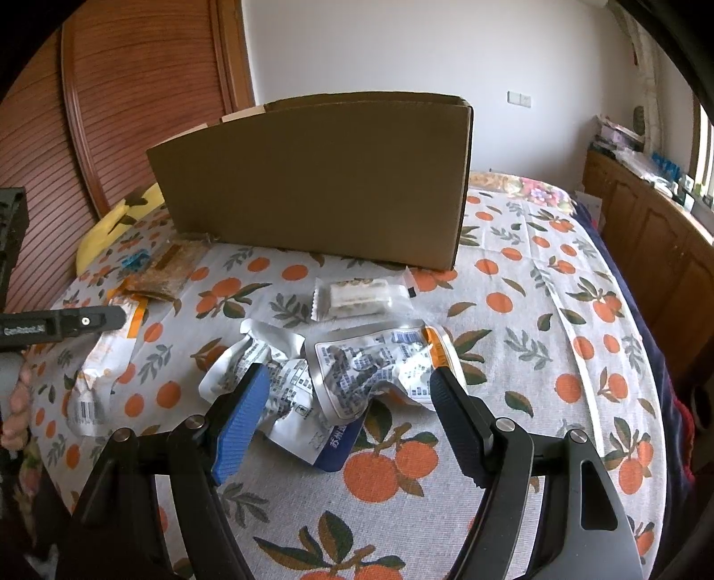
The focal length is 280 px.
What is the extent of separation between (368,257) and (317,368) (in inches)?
4.41

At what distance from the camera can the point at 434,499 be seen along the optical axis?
94 mm

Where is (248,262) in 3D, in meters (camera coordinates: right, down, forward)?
(-0.092, -0.030, 0.237)

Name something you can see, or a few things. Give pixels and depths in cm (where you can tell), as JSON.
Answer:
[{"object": "orange-print cloth", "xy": [536, 312], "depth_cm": 16.6}, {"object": "small clear wrapped bar", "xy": [353, 297]}, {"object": "wooden cabinet", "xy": [647, 223]}, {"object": "wooden headboard", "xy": [134, 89]}, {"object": "box", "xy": [321, 179], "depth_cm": 18.2}]

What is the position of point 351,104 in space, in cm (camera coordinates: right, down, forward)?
(0.1, -11.5, 13.7)

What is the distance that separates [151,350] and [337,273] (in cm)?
16.1

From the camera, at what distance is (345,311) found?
17.1cm

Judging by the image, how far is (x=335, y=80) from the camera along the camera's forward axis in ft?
4.985

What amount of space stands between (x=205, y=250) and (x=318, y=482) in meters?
0.240

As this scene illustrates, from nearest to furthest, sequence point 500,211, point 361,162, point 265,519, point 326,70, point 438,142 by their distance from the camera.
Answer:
1. point 265,519
2. point 438,142
3. point 361,162
4. point 500,211
5. point 326,70

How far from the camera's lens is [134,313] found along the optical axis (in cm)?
18.7

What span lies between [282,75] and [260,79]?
0.201m

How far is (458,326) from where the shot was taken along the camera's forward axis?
0.545 feet

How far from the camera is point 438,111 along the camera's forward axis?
0.410 ft

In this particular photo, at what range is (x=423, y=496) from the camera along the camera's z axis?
9.6cm

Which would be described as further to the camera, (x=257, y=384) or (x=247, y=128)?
(x=247, y=128)

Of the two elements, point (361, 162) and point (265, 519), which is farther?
point (361, 162)

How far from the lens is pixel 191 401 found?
13.8cm
